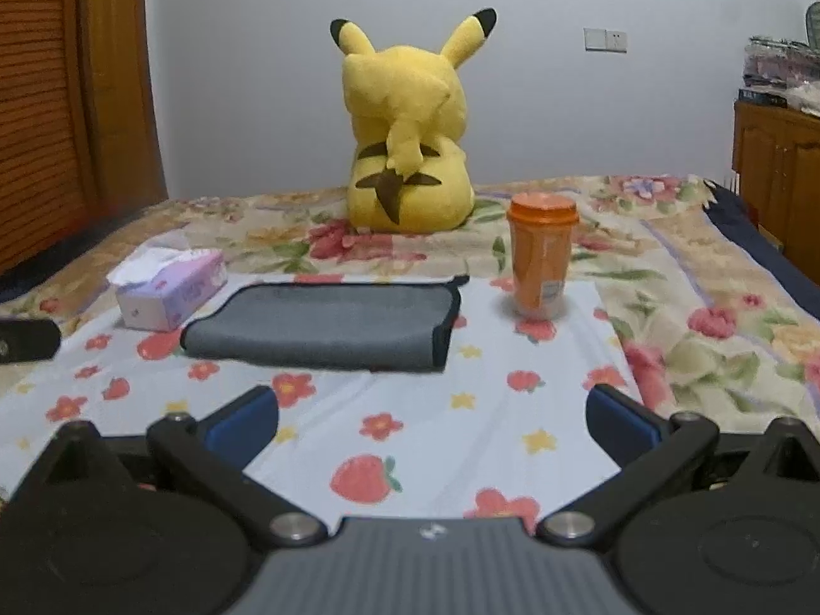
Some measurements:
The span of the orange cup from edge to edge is 0.07 m.
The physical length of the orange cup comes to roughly 0.14 m.
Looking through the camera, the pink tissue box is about 0.50 m away.
